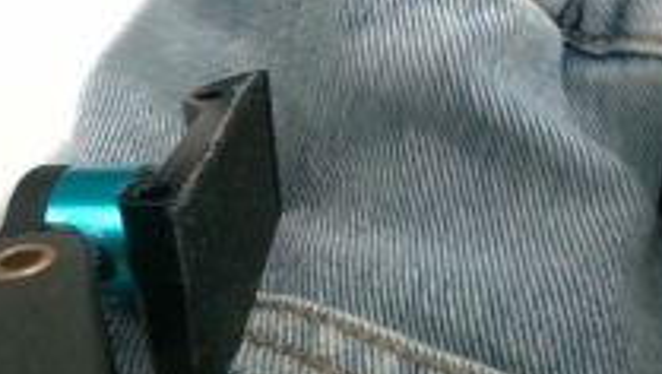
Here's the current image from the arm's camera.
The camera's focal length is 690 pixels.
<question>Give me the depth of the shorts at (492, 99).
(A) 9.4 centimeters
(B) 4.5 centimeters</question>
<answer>A</answer>
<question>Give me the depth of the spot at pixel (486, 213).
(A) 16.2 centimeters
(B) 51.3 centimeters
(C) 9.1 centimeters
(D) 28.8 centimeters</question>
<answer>C</answer>
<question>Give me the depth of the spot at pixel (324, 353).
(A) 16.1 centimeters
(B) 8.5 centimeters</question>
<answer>B</answer>
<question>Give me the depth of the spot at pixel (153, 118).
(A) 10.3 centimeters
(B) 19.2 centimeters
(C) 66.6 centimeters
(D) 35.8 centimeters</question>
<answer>A</answer>
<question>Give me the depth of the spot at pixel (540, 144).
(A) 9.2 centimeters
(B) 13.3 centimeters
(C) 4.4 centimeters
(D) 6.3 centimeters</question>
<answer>A</answer>
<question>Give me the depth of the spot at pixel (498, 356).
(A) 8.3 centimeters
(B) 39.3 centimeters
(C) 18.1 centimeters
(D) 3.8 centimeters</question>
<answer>A</answer>
